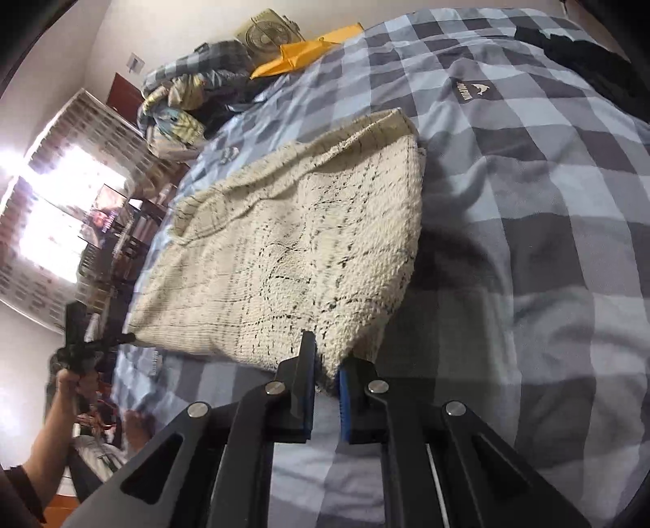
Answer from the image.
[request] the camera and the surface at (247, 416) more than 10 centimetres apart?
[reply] no
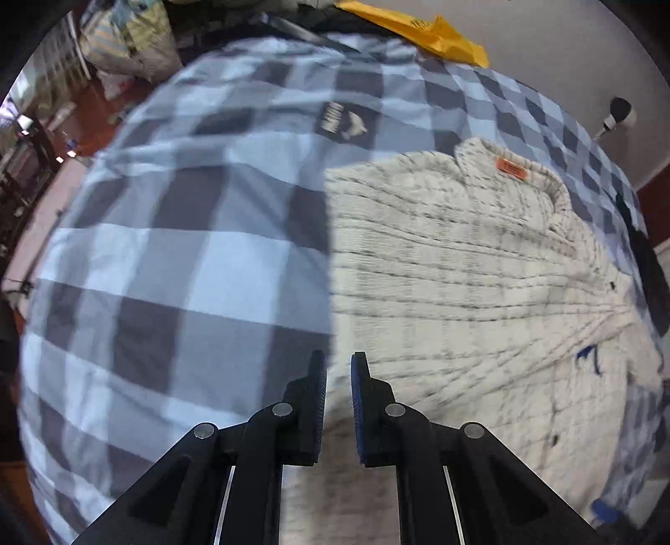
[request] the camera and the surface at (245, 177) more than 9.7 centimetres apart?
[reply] yes
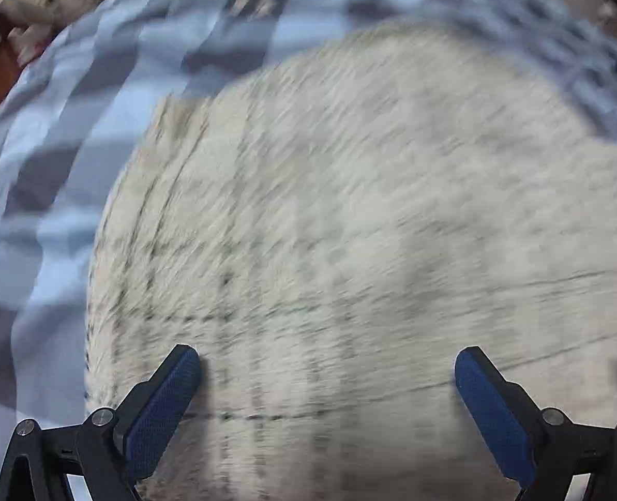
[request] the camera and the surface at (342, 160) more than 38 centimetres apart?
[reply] no
